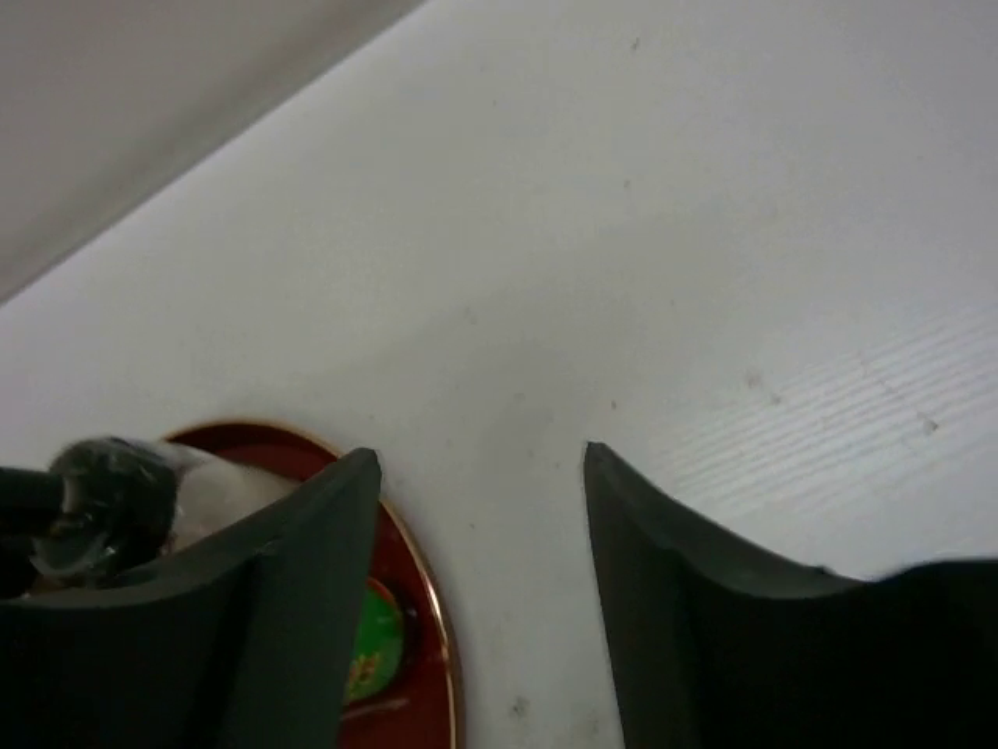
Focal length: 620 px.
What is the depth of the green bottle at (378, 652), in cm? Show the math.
Real size ~ 4.4 cm
Edge pixels: (369, 696), (390, 594)
Size in pixels = sqrt((390 - 369)**2 + (696 - 594)**2) = 104 px
Distance from the camera = focal length * real size / size in pixels = 620 * 4.4 / 104 = 26.2 cm
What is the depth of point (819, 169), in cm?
27.9
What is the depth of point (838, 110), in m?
0.284
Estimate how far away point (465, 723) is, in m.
0.260
